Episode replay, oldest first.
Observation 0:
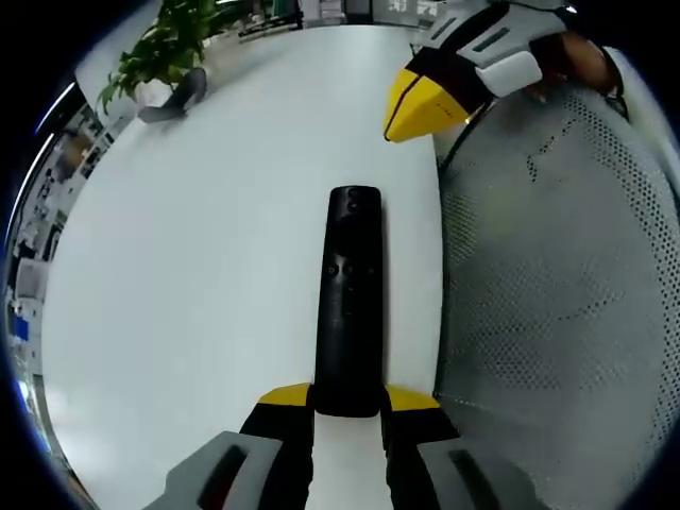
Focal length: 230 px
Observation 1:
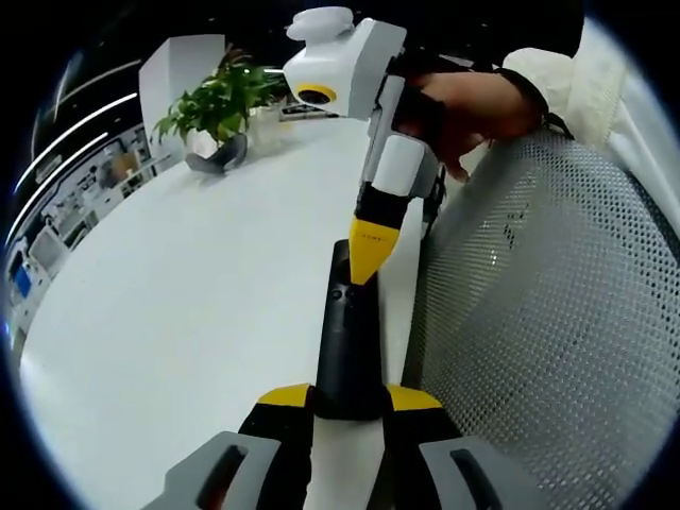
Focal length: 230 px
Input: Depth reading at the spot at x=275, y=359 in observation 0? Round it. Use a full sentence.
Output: Seen from the camera, the spot at x=275, y=359 in observation 0 lies at a depth of 13 centimetres.
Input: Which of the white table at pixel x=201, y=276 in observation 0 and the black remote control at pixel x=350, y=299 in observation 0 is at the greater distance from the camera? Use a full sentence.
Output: Comparing how far the white table at pixel x=201, y=276 in observation 0 and the black remote control at pixel x=350, y=299 in observation 0 are from the camera, the farther is the white table.
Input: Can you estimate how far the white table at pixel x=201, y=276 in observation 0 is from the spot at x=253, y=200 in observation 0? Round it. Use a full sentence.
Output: The Euclidean distance from the spot at x=253, y=200 in observation 0 to the white table at pixel x=201, y=276 in observation 0 measures 8 centimetres.
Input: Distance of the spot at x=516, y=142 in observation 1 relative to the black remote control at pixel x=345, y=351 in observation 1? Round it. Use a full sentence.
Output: The Euclidean distance from the black remote control at pixel x=345, y=351 in observation 1 to the spot at x=516, y=142 in observation 1 measures 19 centimetres.
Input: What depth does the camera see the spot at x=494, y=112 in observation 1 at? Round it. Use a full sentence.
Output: The picture puts the spot at x=494, y=112 in observation 1 at a depth of 9 centimetres.
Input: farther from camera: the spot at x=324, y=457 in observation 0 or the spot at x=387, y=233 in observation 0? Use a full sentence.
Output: Between the spot at x=324, y=457 in observation 0 and the spot at x=387, y=233 in observation 0, the object deeper in the scene is the spot at x=387, y=233 in observation 0.
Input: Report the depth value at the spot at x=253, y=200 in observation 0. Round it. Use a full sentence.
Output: From the lens, the spot at x=253, y=200 in observation 0 is about 17 centimetres away.
